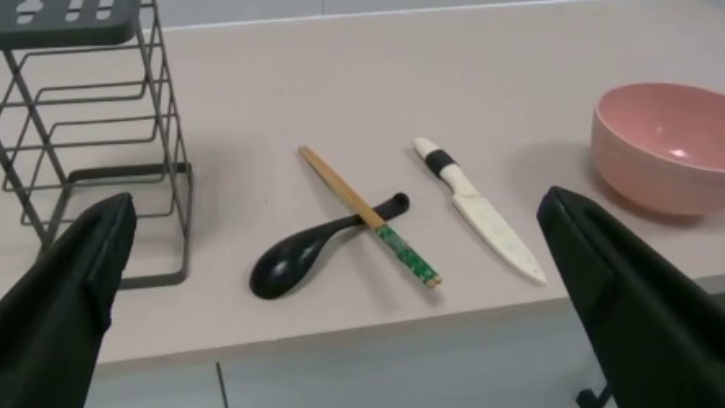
In the real scene, the point at x=368, y=218 and the point at x=648, y=64 are separated by 52 cm, point to point.
The point at x=368, y=218 is at a depth of 43 cm.
The distance separating the point at x=141, y=333 and the point at x=343, y=20 is roughly 62 cm.
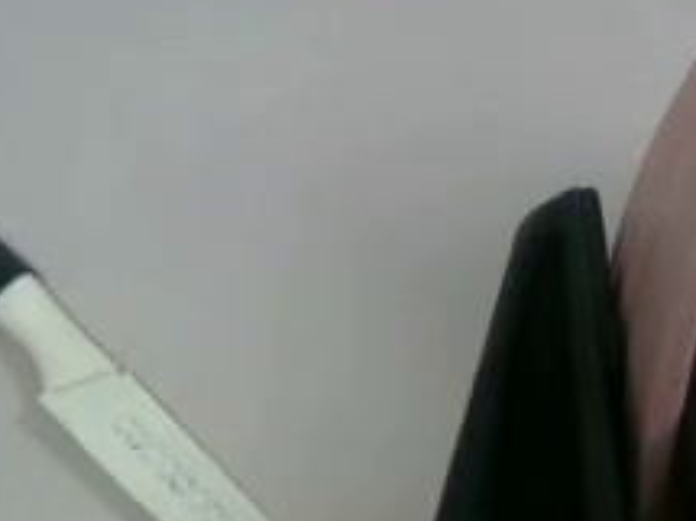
In the real scene, the point at x=224, y=347 and the point at x=665, y=370 are separated by 32 cm, point to point.
The point at x=322, y=79 is at a depth of 47 cm.
The distance separating the point at x=322, y=79 and the point at x=189, y=461 is roughly 19 cm.
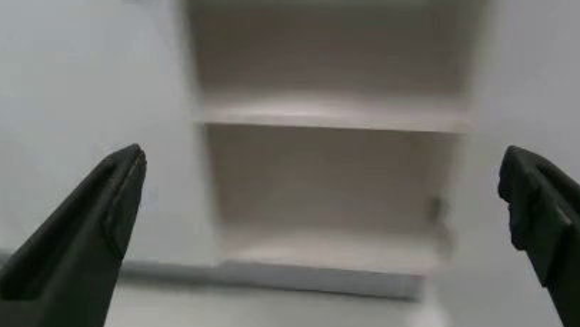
In the real scene, the point at x=526, y=136 and the point at x=325, y=82 are separated by 32 cm, point to point.
The point at x=325, y=82 is at a depth of 70 cm.
The distance separating the point at x=225, y=303 and the point at x=120, y=67 is roughly 48 cm.
